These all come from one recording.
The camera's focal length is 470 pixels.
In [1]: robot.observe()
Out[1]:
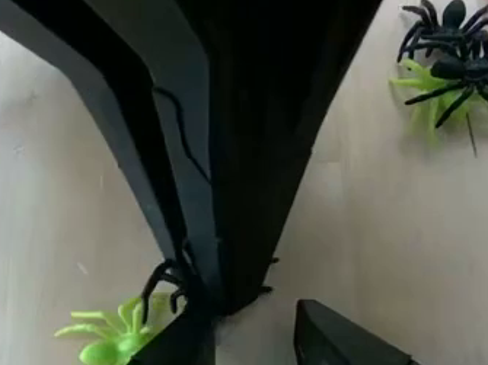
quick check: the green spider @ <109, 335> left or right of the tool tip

Hmm, left.

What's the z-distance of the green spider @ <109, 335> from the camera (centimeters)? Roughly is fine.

Depth: 12 cm.

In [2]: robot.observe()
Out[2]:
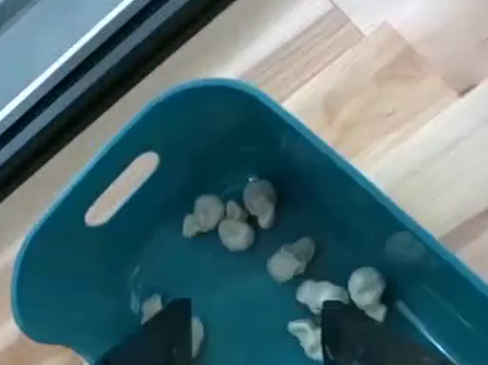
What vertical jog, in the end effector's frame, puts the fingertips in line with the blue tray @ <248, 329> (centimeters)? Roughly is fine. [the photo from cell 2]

Roughly 4 cm down.

